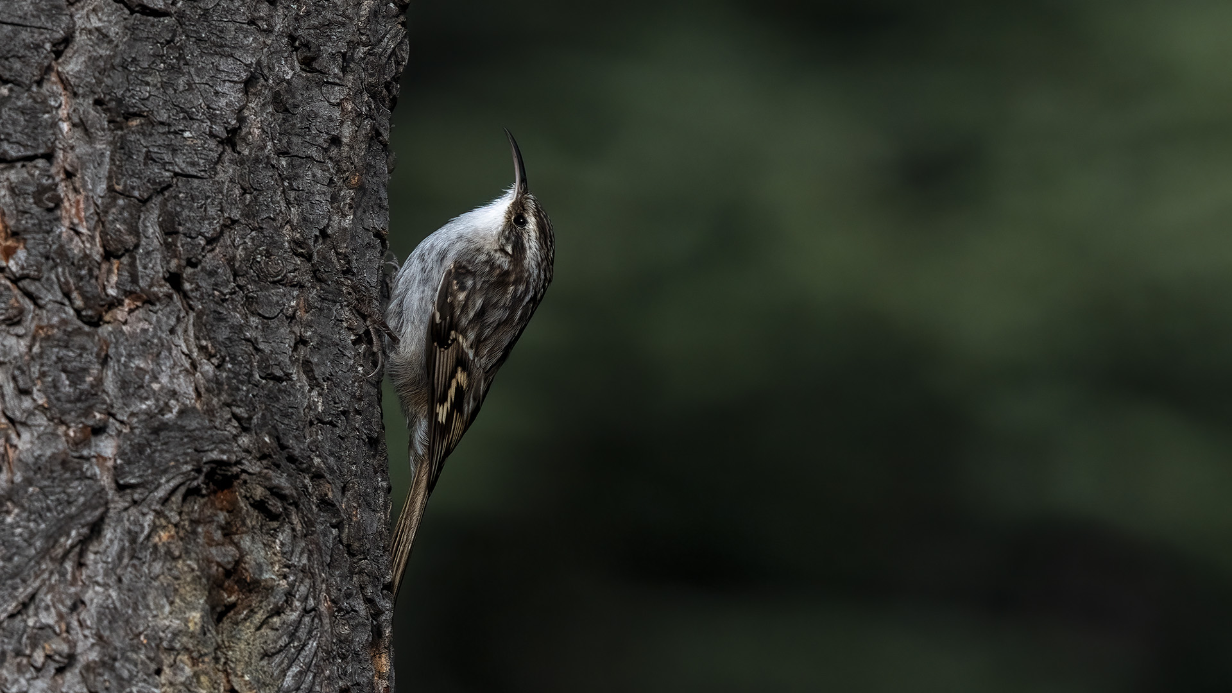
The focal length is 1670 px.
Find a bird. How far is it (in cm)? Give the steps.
Position in the image: (460, 328)
Edges: (393, 595), (515, 140)
Apparent size = √((515 − 393)² + (595 − 140)²) = 471 px
Actual size ≈ 11.5 cm
Depth = focal length × actual size ÷ apparent size = 1670 × 11.5 ÷ 471 = 40.8 cm
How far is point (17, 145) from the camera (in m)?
0.257
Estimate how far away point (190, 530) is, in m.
0.262
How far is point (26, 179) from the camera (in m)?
0.257
